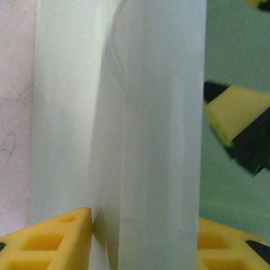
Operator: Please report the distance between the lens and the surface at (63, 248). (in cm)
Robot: The depth is 5.9 cm.
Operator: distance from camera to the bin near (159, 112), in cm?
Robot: 5.2 cm from the camera.
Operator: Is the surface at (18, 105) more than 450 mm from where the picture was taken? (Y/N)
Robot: N
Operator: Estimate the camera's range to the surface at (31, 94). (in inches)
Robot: The depth is 7.9 in.
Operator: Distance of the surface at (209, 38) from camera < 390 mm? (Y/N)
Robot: Y
